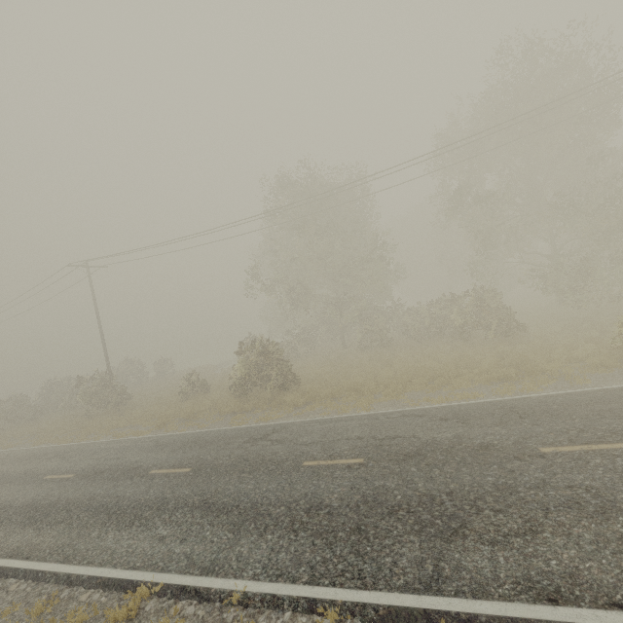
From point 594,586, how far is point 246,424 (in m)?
12.2

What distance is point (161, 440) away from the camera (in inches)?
563

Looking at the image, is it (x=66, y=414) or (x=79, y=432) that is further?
(x=66, y=414)

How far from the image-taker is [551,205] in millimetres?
18328

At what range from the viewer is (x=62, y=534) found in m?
8.30

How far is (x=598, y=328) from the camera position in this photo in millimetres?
15852

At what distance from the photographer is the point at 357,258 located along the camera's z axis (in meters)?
24.8

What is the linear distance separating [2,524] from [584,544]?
1494cm

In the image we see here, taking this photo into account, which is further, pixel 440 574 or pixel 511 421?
pixel 511 421

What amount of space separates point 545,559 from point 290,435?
26.0 ft

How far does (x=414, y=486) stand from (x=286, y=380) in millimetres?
11245

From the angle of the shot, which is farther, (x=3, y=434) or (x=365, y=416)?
(x=3, y=434)

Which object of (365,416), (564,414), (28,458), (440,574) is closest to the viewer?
(440,574)

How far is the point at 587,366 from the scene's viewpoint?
1184cm

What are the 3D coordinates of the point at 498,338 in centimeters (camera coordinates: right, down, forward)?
(1084, 155, 1802)

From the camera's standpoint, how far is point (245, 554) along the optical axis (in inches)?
240

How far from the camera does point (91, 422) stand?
68.2 feet

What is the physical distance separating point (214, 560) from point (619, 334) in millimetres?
14783

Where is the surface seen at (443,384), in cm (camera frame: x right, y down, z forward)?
(570, 314, 1347)

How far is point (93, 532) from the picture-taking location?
8039 millimetres

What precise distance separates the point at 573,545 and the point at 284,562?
184 inches

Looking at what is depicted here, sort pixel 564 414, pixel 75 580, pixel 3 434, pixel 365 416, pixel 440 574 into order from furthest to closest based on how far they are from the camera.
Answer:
pixel 3 434
pixel 365 416
pixel 564 414
pixel 75 580
pixel 440 574
